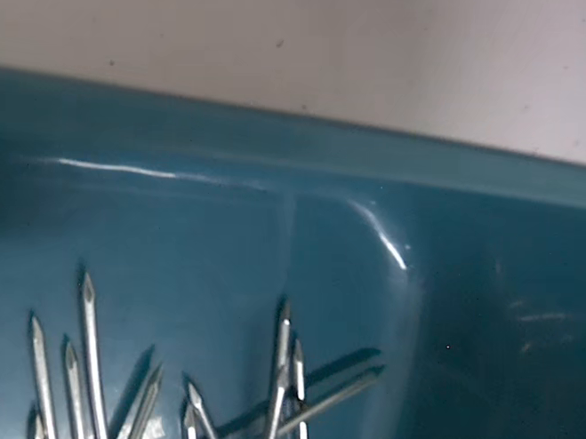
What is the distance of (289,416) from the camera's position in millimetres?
159

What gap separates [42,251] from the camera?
0.367 feet

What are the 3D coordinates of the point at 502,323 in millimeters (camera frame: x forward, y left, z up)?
(149, -43, -21)

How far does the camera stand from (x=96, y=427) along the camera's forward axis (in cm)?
13.0

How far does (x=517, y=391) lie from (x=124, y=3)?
116 mm

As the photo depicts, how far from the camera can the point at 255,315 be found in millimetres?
147

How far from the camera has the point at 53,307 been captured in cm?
11.7

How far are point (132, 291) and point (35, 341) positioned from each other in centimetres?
2.3

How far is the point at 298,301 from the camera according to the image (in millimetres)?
152

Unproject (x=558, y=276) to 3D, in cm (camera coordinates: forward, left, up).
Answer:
(13.2, -4.8, -1.0)

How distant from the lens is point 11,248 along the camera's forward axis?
0.108 m

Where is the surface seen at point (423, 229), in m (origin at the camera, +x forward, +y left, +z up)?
(0.154, -0.028, -0.002)

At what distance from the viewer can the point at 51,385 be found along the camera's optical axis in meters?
0.120

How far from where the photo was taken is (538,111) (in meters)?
0.186
